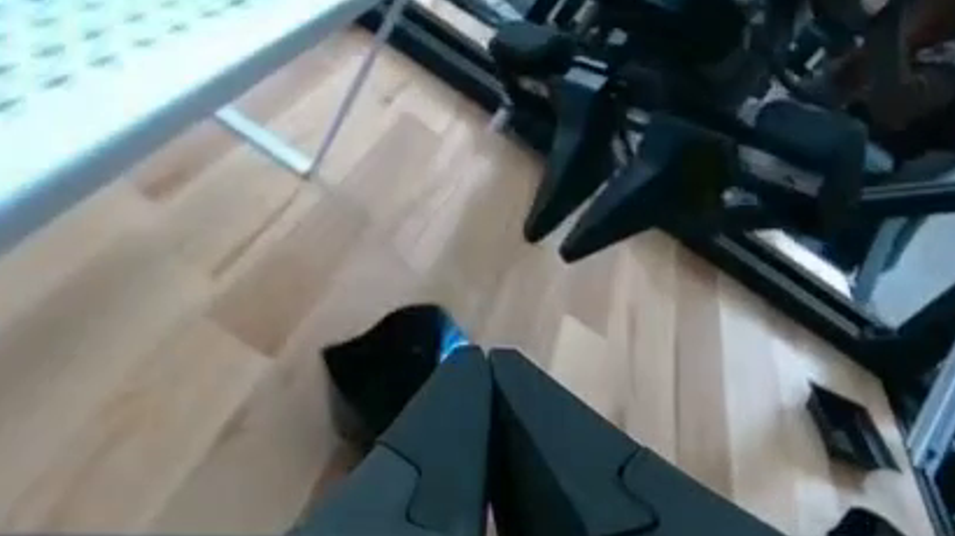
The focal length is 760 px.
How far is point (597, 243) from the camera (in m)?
0.335
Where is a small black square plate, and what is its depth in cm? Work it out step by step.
Pixel: (844, 422)
Opposite edges: (822, 388), (868, 468)
Span in the image = sqrt((868 - 822)**2 + (468 - 388)**2) = 92 px
Actual span ~ 6.3 cm
Distance = focal length * actual span / span in the image = 760 * 6.3 / 92 = 52.0 cm
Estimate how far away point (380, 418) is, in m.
0.328
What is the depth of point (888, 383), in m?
0.667
